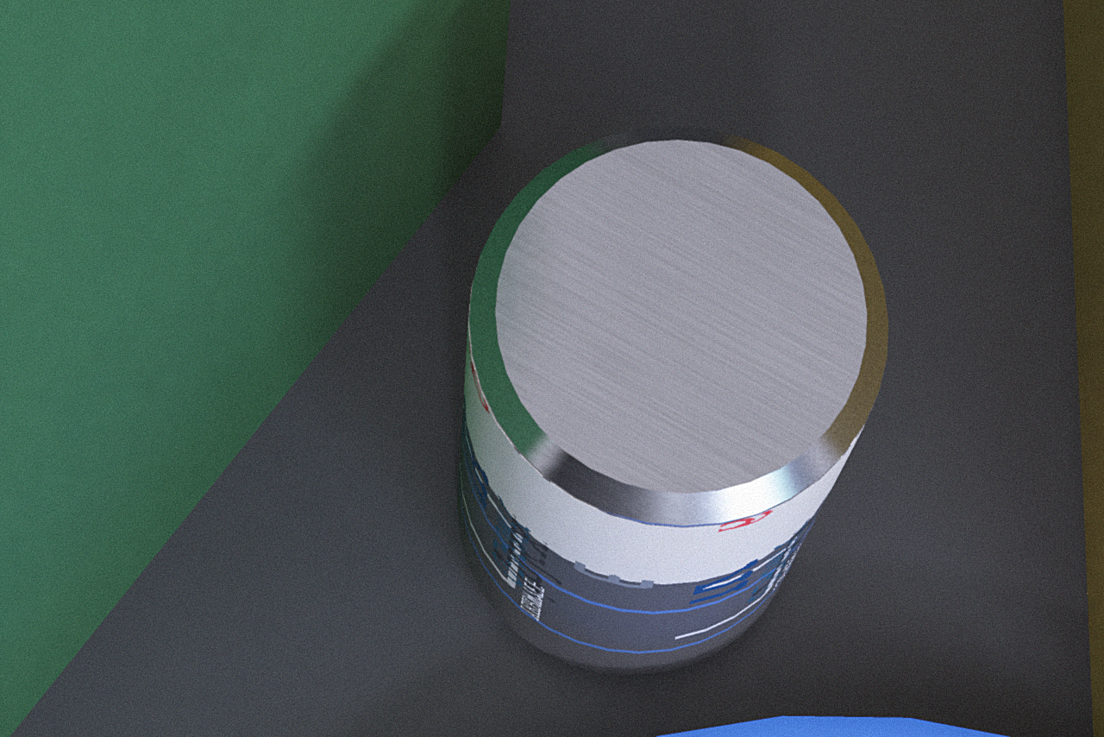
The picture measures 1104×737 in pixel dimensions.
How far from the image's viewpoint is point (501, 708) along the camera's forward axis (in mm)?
554

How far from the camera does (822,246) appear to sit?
0.455 m

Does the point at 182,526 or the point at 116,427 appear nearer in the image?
the point at 116,427

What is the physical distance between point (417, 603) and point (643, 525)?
12.2 cm

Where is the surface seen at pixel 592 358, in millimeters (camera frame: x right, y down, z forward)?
(6, -2, 447)

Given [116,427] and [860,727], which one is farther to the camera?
[860,727]

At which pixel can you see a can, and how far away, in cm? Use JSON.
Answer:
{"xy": [660, 393], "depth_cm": 44.6}

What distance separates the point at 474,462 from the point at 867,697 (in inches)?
4.35

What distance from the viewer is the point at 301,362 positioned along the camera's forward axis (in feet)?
1.857

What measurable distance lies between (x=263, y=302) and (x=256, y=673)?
8.1 centimetres

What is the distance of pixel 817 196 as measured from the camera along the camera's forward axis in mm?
458

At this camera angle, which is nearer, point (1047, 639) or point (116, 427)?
point (116, 427)

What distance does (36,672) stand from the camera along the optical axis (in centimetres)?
53.5

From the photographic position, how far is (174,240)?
1.454ft

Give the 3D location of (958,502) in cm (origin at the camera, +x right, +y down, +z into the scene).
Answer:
(8.0, 2.6, 57.0)

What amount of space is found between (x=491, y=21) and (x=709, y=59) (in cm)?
8.0

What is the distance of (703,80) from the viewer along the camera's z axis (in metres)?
0.595

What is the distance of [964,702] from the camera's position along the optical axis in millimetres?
558
